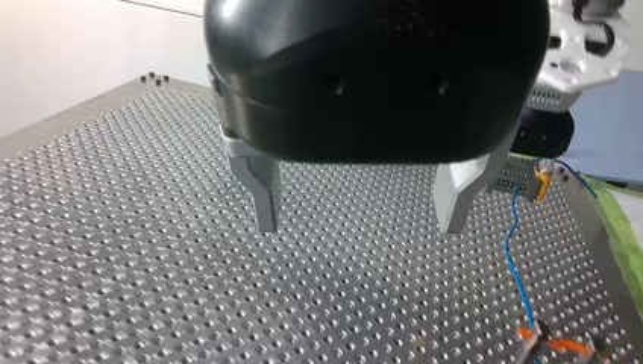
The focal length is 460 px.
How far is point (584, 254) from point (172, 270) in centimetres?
49.2

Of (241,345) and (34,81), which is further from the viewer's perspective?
(34,81)

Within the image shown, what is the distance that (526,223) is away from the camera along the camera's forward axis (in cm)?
62.5

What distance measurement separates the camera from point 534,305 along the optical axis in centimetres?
47.9

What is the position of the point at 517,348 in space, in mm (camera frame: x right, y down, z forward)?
(175, 139, 425)

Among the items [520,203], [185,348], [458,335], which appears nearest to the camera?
[185,348]

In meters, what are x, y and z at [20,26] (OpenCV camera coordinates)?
(-0.948, -0.526, 1.423)

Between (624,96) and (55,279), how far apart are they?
1142mm

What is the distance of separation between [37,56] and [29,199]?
122.3cm

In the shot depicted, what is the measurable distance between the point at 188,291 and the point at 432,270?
256 millimetres

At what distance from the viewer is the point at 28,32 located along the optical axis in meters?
1.431

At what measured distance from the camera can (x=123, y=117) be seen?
28.05 inches

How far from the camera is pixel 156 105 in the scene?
77.2 centimetres

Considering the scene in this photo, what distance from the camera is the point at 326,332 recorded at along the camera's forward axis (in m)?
0.404

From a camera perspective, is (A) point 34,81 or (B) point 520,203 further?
(A) point 34,81

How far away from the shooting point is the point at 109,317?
1.255 feet

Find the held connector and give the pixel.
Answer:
(543,182)

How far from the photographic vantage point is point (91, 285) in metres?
0.408
